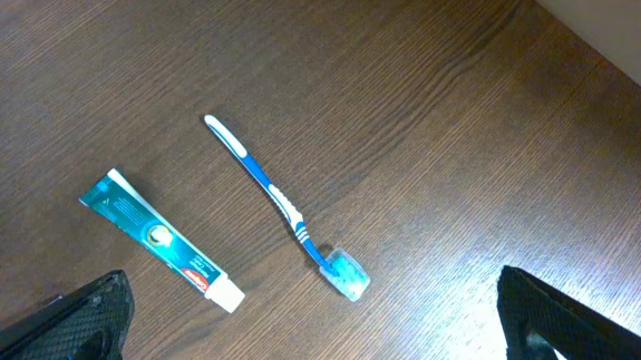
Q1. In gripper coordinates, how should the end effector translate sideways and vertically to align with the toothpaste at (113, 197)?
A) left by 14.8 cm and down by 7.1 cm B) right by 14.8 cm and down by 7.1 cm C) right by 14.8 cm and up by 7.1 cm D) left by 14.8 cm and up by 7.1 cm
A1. A)

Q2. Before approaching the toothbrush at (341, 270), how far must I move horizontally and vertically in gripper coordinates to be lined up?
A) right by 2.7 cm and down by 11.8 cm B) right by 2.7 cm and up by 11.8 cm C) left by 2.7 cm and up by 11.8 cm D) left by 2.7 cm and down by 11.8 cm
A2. A)

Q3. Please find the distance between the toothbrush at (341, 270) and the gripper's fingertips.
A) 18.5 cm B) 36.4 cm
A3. A)

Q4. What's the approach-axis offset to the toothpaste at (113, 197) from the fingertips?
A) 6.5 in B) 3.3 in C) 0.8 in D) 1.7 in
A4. A)

